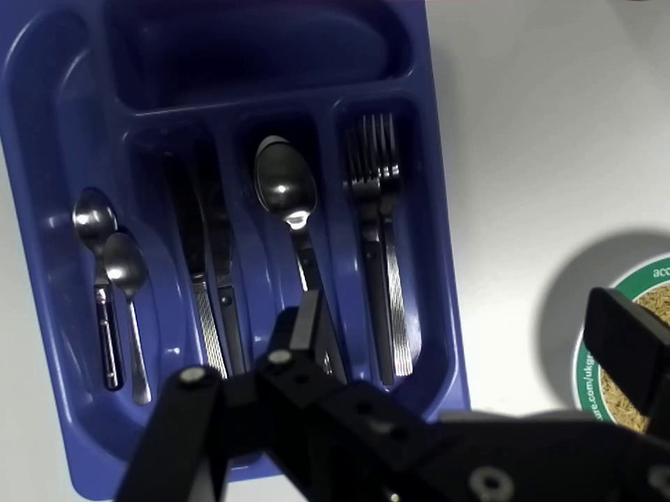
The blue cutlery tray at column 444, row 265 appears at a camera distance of 329 mm.
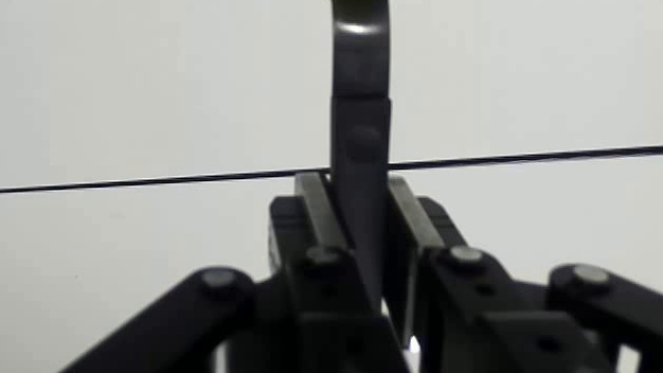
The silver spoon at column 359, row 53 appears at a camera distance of 149 mm.
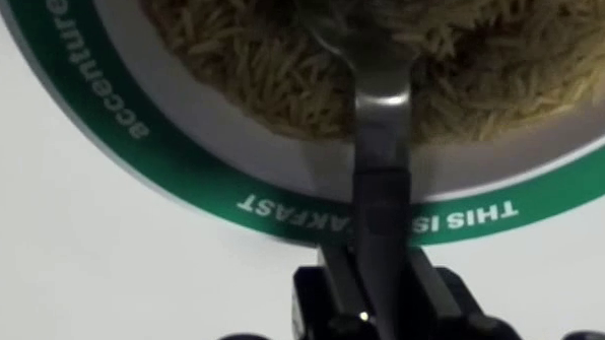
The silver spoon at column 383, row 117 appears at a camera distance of 152 mm.
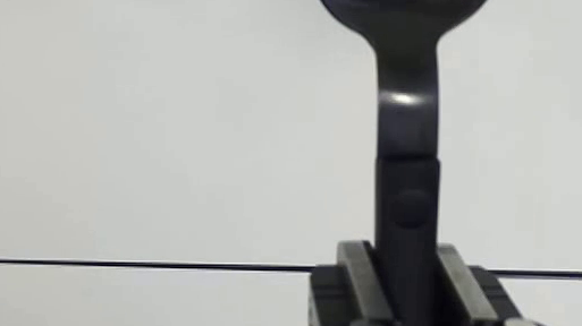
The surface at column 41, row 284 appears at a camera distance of 468 mm.
